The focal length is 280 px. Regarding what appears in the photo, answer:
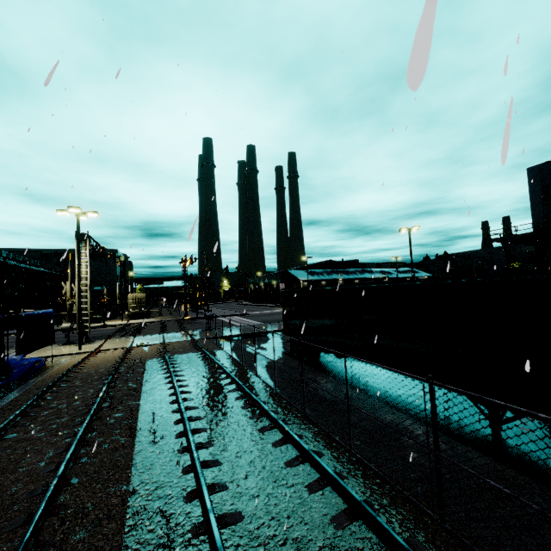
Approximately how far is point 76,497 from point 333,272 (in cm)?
6356

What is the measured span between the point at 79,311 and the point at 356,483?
21049mm

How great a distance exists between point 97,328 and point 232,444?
37388 millimetres

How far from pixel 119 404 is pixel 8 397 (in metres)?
5.56

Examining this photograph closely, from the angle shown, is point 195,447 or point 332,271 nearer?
point 195,447

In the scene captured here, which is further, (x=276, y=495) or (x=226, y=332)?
(x=226, y=332)

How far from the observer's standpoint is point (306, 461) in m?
5.50

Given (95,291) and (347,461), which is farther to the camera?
(95,291)

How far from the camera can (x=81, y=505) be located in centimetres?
466

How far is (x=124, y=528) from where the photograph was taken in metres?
4.30

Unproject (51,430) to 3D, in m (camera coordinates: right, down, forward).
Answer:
(-6.08, 4.19, 7.47)

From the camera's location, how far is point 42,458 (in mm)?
6133

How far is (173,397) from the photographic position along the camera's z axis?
30.8ft

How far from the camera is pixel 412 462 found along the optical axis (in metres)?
6.06

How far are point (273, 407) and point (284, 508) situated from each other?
3.80 metres

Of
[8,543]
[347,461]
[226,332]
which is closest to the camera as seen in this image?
[8,543]

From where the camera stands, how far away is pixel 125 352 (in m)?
16.6

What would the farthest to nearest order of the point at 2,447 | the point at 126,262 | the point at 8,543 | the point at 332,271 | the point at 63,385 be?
the point at 126,262
the point at 332,271
the point at 63,385
the point at 2,447
the point at 8,543

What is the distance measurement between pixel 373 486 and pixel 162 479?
154 inches

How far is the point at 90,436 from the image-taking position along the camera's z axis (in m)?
6.49

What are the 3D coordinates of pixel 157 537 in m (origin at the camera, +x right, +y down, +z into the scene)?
(-1.73, 3.83, 4.03)

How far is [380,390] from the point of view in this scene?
10.3m

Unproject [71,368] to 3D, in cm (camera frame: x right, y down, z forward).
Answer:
(-1002, 455, 1355)
